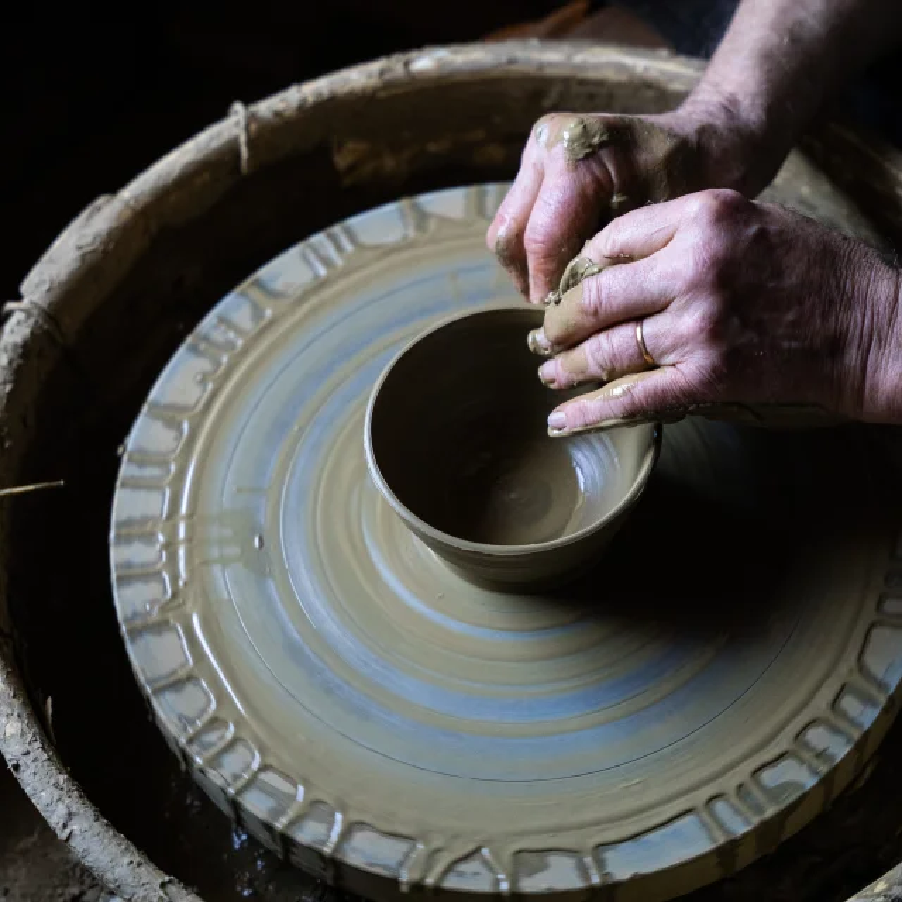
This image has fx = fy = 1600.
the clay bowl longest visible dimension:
11.5 centimeters
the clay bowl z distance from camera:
67.8 centimeters
